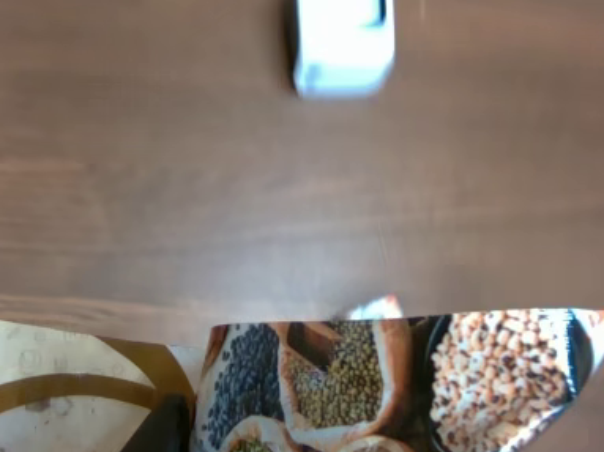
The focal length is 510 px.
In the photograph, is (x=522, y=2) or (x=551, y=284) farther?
(x=522, y=2)

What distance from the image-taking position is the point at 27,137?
440 mm

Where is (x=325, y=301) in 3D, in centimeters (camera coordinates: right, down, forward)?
(2.1, 6.8, 45.9)

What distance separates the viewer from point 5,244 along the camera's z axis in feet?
1.349

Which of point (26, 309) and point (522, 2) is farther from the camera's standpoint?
point (522, 2)

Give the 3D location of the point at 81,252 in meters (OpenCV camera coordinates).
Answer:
(-0.186, 0.023, 0.423)

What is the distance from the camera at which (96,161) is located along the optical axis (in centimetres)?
44.8

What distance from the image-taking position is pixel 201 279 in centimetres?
44.0

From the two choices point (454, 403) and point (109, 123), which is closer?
point (454, 403)

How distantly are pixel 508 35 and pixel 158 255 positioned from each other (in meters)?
0.455

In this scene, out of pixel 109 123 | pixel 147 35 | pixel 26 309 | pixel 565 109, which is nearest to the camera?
pixel 26 309

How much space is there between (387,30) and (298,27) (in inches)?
3.19

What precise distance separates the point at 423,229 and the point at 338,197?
8.9 cm

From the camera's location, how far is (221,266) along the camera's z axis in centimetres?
44.7

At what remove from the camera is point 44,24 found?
18.60 inches

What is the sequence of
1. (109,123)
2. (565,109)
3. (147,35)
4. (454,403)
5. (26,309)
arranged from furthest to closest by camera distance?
(565,109) > (147,35) > (109,123) > (26,309) > (454,403)

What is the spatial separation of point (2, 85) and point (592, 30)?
640mm

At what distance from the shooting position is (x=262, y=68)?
0.510m

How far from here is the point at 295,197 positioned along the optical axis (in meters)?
0.480

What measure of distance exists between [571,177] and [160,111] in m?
0.429

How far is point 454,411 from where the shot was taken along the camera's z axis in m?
0.063

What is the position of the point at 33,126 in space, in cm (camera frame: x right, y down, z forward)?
(-23.7, -8.8, 44.4)
